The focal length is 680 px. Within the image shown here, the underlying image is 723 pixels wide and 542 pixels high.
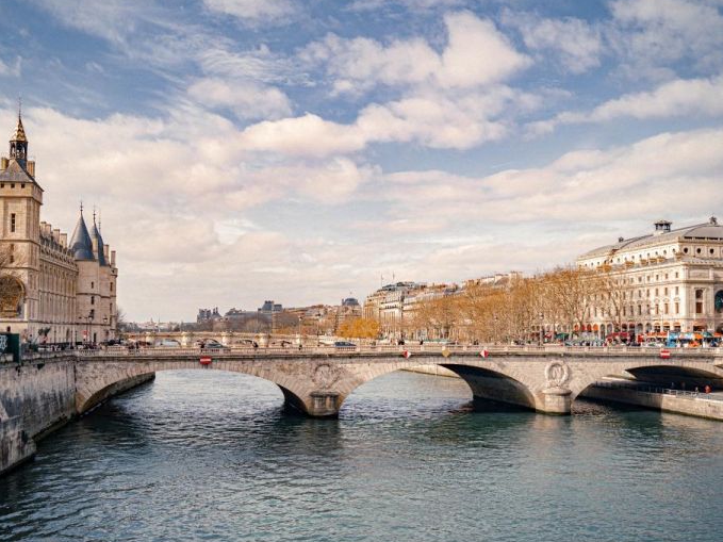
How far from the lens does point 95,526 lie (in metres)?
22.8

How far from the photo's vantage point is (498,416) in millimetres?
52595

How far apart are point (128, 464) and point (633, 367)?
137ft

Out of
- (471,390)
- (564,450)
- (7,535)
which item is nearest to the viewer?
(7,535)

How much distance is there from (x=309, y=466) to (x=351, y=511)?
7.62 metres

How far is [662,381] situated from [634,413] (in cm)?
1482

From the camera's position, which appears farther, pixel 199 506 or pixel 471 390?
pixel 471 390

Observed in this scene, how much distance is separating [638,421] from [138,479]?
36.6 metres

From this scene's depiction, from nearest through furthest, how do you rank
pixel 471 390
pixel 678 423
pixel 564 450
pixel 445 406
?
pixel 564 450, pixel 678 423, pixel 445 406, pixel 471 390

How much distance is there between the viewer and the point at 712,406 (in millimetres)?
50426

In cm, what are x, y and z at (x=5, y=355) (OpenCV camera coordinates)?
(-1729, 409, 3187)

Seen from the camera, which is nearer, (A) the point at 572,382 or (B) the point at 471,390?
(A) the point at 572,382

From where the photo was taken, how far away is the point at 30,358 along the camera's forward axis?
3478cm

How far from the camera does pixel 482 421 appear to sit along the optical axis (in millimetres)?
50462

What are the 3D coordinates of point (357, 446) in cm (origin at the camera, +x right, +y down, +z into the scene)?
(-27, 1002, 3870)

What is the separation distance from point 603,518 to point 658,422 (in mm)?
27158

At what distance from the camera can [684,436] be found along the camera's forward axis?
43781 millimetres

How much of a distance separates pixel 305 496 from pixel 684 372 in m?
46.0

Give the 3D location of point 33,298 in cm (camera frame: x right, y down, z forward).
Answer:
(-3338, 281, 6711)

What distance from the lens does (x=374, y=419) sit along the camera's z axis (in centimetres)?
5009

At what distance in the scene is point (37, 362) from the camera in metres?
36.0

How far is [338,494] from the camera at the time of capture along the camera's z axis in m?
28.1

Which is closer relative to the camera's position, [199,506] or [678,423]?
[199,506]
